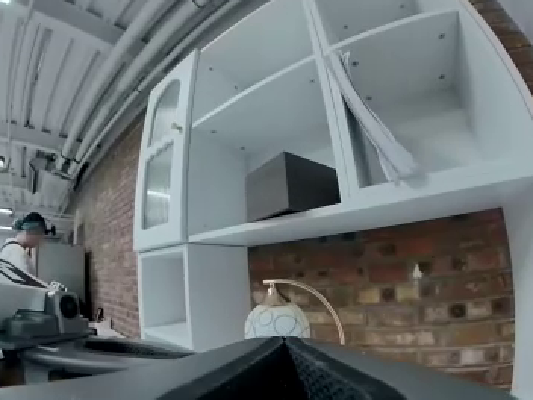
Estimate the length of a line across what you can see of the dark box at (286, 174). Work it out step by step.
True size ≈ 10.2 cm
Opposite edges: (282, 152), (295, 212)
Apparent size = sqrt((295 - 282)^2 + (212 - 152)^2) = 61 px
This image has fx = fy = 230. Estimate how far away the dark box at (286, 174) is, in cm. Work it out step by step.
Distance = focal length * true size / apparent size = 230 * 10.2 / 61 = 38.5 cm
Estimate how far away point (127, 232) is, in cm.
144.9
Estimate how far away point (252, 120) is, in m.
0.590
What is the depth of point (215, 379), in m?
0.067
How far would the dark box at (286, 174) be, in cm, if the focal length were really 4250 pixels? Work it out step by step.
Distance = focal length * true size / apparent size = 4250 * 10.2 / 61 = 710.7 cm
